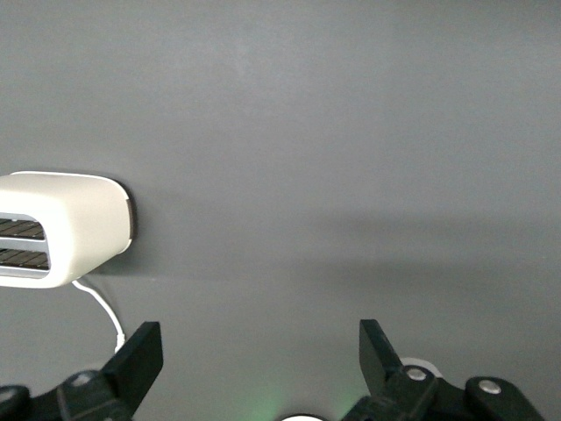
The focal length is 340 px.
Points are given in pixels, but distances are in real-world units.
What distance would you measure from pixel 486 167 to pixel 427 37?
0.206 m

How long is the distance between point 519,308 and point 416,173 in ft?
0.940

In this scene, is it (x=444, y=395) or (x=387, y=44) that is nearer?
(x=444, y=395)

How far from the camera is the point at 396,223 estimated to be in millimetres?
535

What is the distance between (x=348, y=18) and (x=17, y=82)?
1.718ft

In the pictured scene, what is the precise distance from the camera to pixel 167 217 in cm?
57.4

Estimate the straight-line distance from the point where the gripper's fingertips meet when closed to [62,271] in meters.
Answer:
0.388

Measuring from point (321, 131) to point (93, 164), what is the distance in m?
0.379

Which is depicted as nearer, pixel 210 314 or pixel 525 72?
pixel 525 72

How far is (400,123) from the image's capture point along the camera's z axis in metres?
0.495

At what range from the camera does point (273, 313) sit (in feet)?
1.974

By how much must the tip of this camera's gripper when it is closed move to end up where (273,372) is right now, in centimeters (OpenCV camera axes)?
(-0.7, 23.4, 47.0)

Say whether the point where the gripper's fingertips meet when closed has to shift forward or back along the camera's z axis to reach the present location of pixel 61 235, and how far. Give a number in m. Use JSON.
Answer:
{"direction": "forward", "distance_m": 0.257}

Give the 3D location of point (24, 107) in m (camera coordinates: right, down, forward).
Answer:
(-0.422, -0.174, 0.550)

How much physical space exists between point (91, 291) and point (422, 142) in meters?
0.621

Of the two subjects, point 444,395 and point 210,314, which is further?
point 210,314

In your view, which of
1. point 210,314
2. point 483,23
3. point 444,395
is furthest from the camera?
point 210,314

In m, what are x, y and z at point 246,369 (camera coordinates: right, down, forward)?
(-0.069, 0.294, 0.639)

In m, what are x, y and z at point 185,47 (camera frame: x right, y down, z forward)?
(-0.145, -0.246, 0.500)

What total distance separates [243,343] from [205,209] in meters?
0.260

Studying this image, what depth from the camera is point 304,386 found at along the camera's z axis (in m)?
0.635

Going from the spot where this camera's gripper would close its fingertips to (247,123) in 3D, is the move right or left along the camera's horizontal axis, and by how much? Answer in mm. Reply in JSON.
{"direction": "left", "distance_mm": 44}

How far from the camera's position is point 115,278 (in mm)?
616

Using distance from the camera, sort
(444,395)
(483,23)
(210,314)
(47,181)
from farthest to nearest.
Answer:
(210,314)
(47,181)
(483,23)
(444,395)

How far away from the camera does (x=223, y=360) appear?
2.098 feet

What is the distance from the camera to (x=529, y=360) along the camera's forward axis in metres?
0.573

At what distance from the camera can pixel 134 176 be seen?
0.561 m
